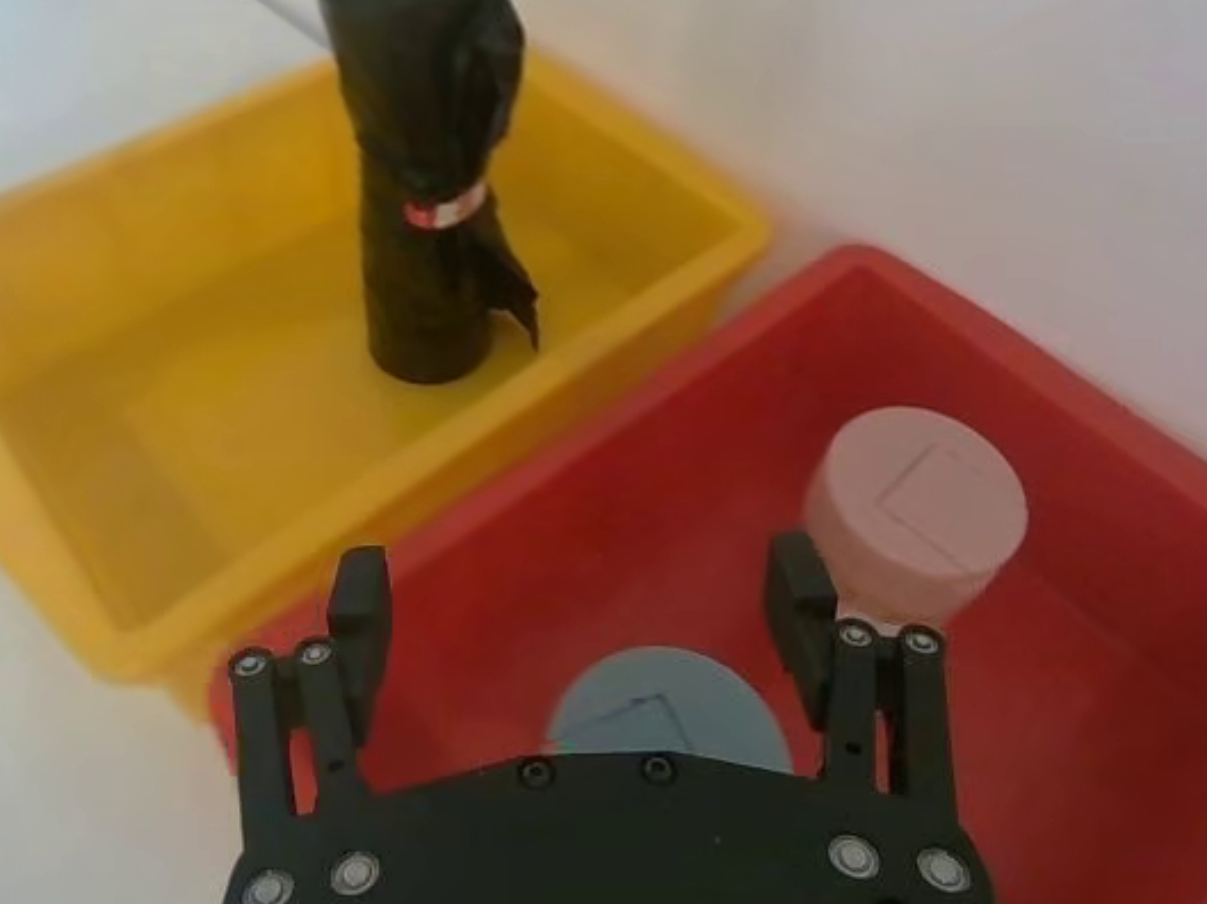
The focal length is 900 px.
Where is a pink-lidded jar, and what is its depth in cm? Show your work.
Location: (916, 514)
Endpoints: (833, 442), (981, 590)
Span in the image = √((981 - 833)² + (590 - 442)²) = 209 px
Actual span ≈ 4.9 cm
Depth = focal length · actual span / span in the image = 900 · 4.9 / 209 = 21.1 cm
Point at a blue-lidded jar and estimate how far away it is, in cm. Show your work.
Location: (674, 704)
Endpoints: (565, 695), (772, 712)
Span in the image = √((772 - 565)² + (712 - 695)²) = 208 px
Actual span ≈ 4.3 cm
Depth = focal length · actual span / span in the image = 900 · 4.3 / 208 = 18.6 cm
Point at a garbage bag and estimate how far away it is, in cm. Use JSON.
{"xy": [427, 147], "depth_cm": 24.4}
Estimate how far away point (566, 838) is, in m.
0.105
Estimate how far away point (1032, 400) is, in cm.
26.3
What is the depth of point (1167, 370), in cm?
25.1
